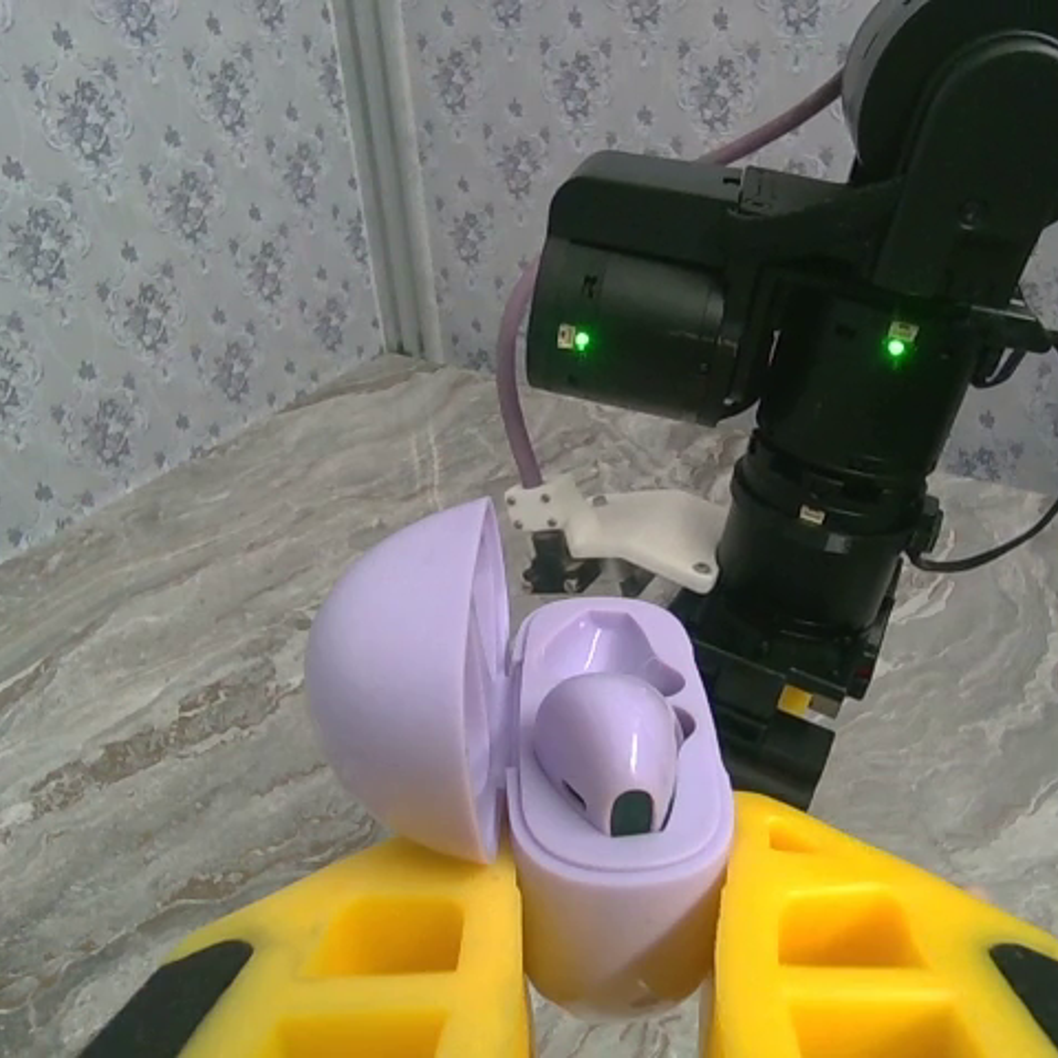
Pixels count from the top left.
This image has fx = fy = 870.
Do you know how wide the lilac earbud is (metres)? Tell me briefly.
That'd be about 0.013 metres.
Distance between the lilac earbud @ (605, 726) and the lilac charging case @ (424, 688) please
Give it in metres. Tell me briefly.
About 0.016 metres, straight-line.
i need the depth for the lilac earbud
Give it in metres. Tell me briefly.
The camera is 0.076 metres from the lilac earbud.
